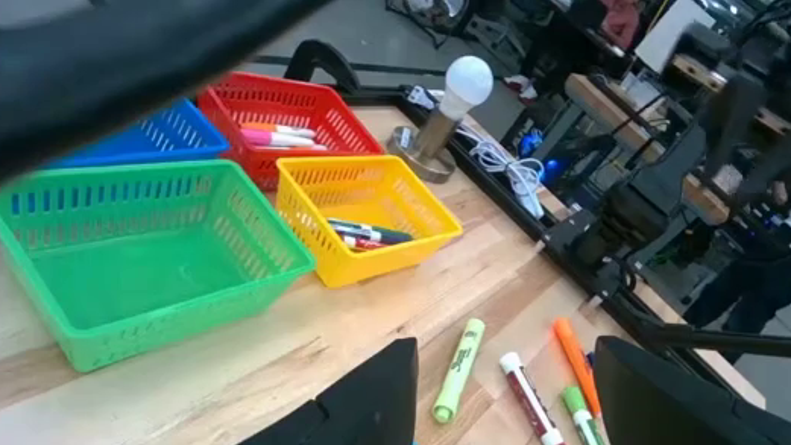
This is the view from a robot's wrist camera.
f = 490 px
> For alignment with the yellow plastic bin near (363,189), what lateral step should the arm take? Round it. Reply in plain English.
It comes to 12 centimetres to the left.
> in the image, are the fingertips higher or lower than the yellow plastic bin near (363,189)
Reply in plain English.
The fingertips are lower in the image.
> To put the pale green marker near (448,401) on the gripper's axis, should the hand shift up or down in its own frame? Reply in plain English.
Move down.
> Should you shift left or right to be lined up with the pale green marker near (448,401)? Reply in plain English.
I'm going with left.
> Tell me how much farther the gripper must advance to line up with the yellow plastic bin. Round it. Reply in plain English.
41 centimetres.
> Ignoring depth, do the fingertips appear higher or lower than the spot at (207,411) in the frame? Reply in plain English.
The fingertips are higher in the frame.
